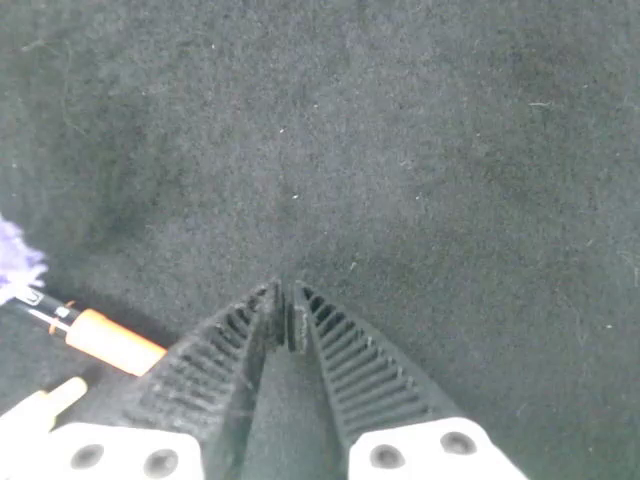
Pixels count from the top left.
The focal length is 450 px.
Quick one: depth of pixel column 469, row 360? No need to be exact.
Close to 141 mm.
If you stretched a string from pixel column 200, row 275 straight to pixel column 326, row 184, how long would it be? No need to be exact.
Somewhere around 47 mm.
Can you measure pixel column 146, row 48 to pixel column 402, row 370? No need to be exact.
About 118 mm, straight-line.
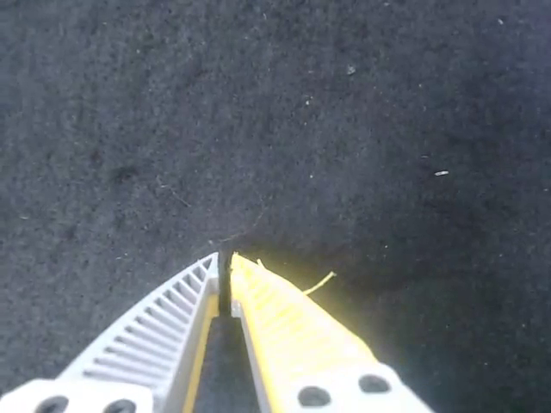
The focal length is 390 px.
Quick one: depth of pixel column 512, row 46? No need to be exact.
Close to 145 mm.
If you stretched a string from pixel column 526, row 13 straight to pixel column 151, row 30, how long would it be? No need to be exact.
Somewhere around 141 mm.
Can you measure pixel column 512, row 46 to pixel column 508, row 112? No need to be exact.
About 25 mm, straight-line.
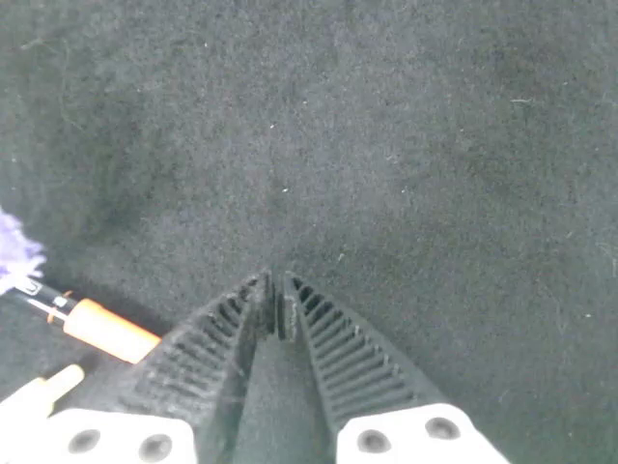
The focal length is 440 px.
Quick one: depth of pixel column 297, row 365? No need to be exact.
Close to 137 mm.
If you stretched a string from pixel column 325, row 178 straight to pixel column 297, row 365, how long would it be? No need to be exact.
Somewhere around 60 mm.
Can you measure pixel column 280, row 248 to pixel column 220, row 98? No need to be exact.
About 52 mm, straight-line.
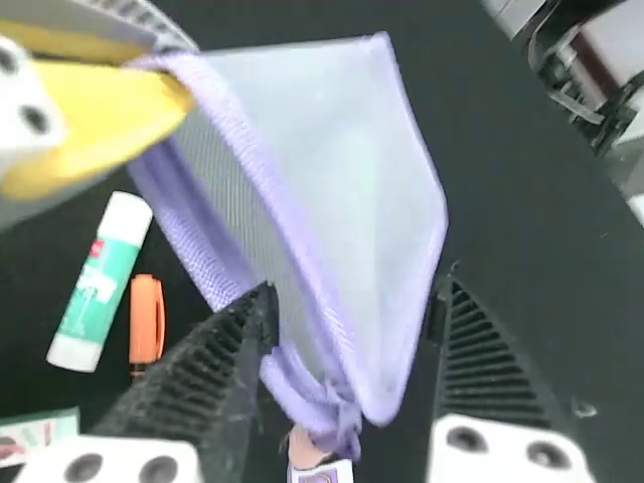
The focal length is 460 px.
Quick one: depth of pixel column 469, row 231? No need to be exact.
Close to 330 mm.
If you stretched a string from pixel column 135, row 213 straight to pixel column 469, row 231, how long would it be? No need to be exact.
Somewhere around 226 mm.
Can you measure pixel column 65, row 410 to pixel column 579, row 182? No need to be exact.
About 399 mm, straight-line.
